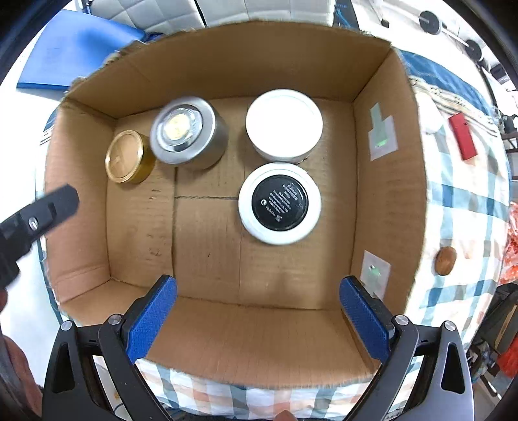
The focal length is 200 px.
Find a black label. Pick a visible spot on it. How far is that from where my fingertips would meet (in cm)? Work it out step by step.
Where the fingertips would meet: pixel (258, 275), depth: about 12.9 cm
Black label: pixel (279, 199), depth: about 16.2 cm
Ahead = object depth - fingertip depth = 16.2 - 12.9 = 3.3 cm
Right of the fingertips: about 1.8 cm
Down from the fingertips: about -5.3 cm
Total distance = sqrt(ahead^2 + right^2 + down^2) = sqrt(3.3^2 + 1.8^2 + (-5.3)^2) = 6.5 cm
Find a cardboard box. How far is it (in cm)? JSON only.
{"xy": [256, 314], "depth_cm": 19.8}
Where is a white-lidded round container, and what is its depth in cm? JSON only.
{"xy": [285, 123], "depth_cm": 14.8}
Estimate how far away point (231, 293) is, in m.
0.211
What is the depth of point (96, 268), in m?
0.191
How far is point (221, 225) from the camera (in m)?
0.203
